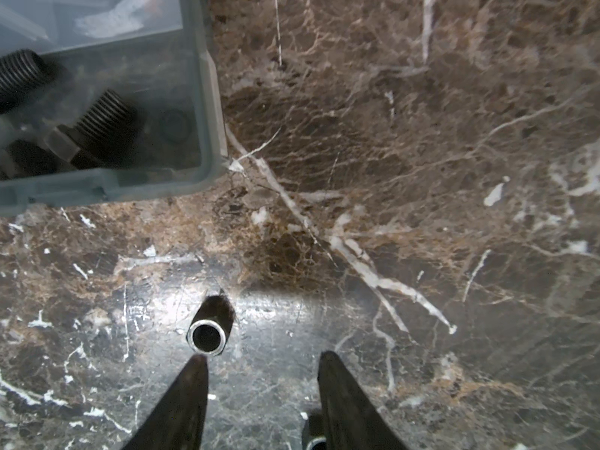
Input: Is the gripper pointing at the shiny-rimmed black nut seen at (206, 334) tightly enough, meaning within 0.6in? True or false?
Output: False.
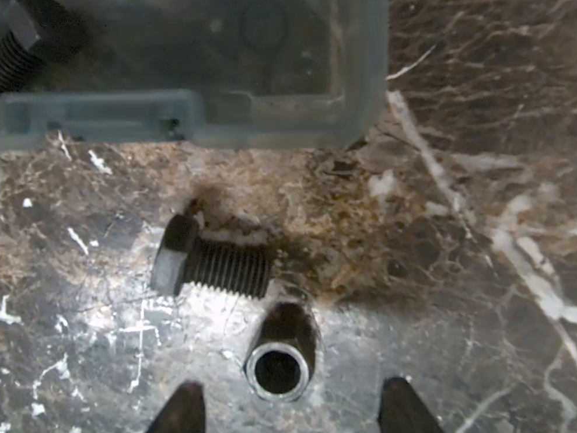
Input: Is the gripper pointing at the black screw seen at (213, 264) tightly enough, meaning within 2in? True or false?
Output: True.
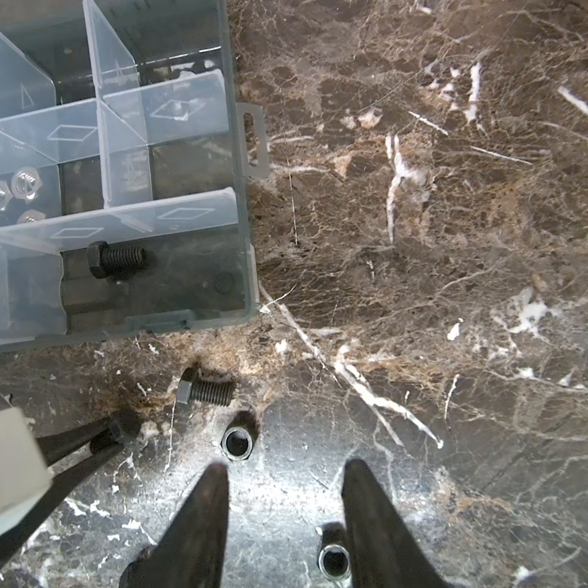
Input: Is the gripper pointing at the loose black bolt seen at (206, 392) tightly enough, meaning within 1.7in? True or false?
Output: False.
